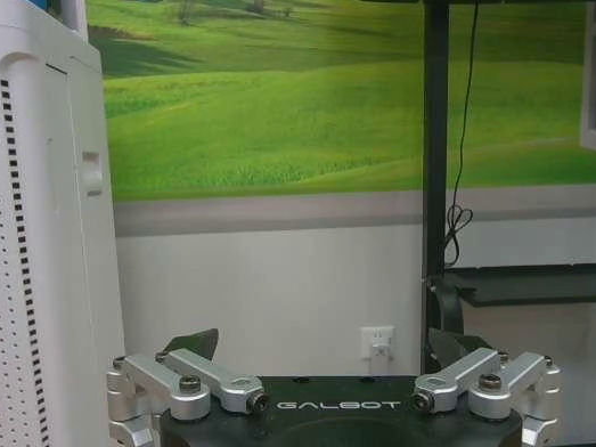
Input: Looking at this photo, what's the depth of the surface at (256, 370) (meters)?
Output: Around 1.116 meters
Input: Estimate the camera's range to the surface at (156, 298). I need it in meters.
Output: Around 1.083 meters
Input: Judging from the image, how far is the surface at (156, 298) from the surface at (256, 370) (meters)?
Output: Around 0.305 meters
Input: How far does the surface at (426, 244) lie from the point of view of this shot (meters)?
Output: Around 0.977 meters
Input: depth of the surface at (311, 341)
I need it in meters.
Output: Around 1.118 meters
